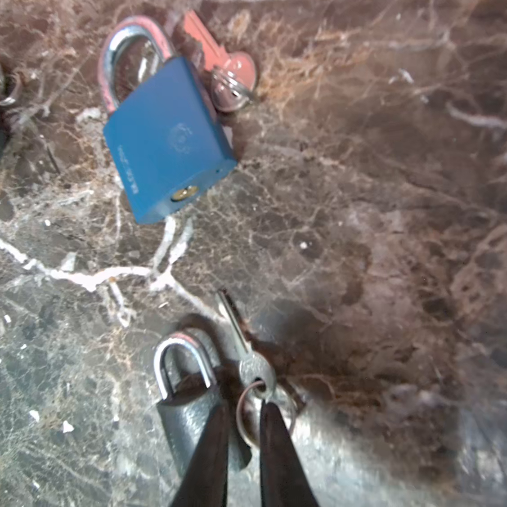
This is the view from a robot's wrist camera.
For the blue padlock seen at column 168, row 144 to be centred across the width of the image, it must move to the right.
Vertical direction in the photo, the blue padlock seen at column 168, row 144 to the grey padlock seen at column 186, row 419: down.
Relative to the gripper, the grey padlock seen at column 186, row 419 is on the left.
